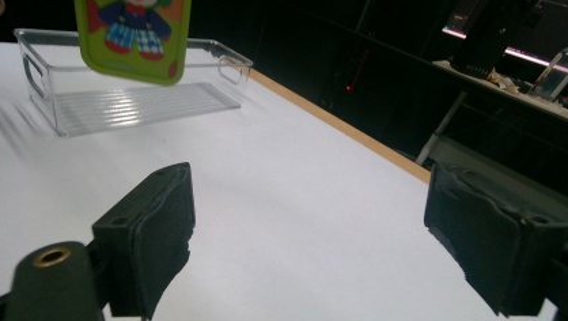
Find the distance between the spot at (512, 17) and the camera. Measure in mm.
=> 1005
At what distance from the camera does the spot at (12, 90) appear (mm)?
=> 334
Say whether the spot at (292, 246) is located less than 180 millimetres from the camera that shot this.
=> no
